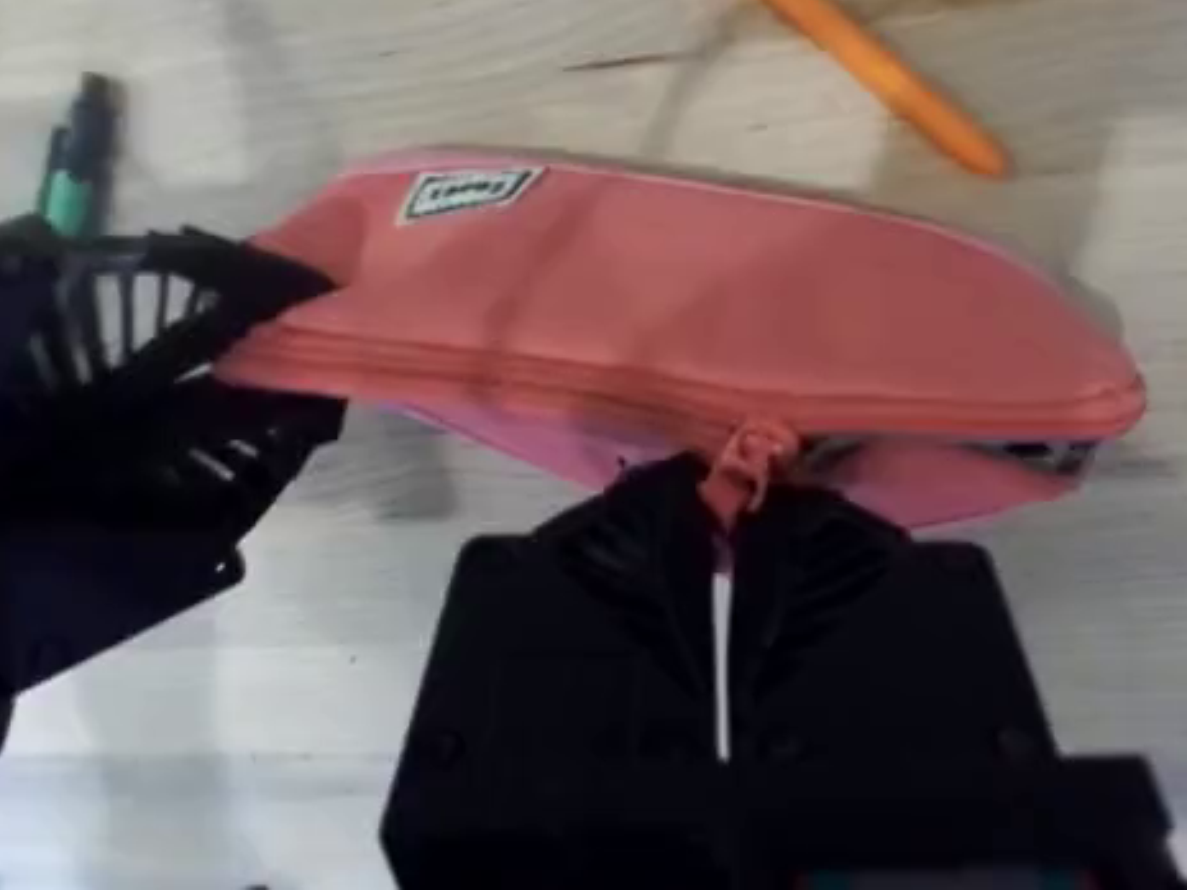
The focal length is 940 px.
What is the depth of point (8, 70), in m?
0.296
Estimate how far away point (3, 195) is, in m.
0.309
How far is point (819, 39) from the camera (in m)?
0.250
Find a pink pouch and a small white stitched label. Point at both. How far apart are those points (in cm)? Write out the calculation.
Pink pouch: at (589, 310), depth ≈ 21.5 cm
Small white stitched label: at (446, 190), depth ≈ 24.4 cm
Gap in the image plane ≈ 5.4 cm
Depth gap = 24.4 − 21.5 = 2.9 cm
Distance = √(gap in the image plane² + depth gap²) = √(5.4² + 2.9²) = 6.1 cm
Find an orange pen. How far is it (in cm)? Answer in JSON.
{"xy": [965, 149], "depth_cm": 25.2}
